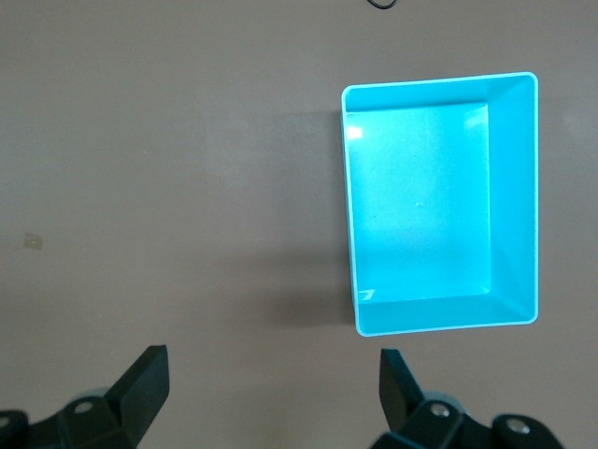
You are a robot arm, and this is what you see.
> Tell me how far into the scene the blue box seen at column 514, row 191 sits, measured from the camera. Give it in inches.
The camera sees the blue box seen at column 514, row 191 at a depth of 19.5 in.
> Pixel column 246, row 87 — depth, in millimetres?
Pixel column 246, row 87 sits 531 mm from the camera.
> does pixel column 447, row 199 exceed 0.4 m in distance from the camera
yep
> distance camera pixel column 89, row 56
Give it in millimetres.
The distance from the camera to pixel column 89, row 56 is 526 mm.
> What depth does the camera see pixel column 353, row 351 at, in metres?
From the viewpoint of this photo, pixel column 353, row 351 is 0.579 m away.
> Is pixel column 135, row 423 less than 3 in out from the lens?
nope
